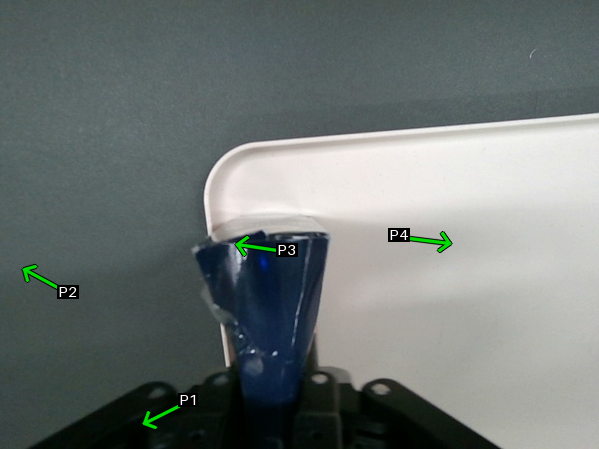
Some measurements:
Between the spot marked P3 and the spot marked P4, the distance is 0.110 metres.
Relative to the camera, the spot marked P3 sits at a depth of 0.112 metres.
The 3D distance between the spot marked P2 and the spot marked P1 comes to 0.110 metres.
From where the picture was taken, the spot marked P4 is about 0.174 metres away.
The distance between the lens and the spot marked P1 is 0.101 metres.
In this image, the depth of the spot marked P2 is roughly 0.164 metres.
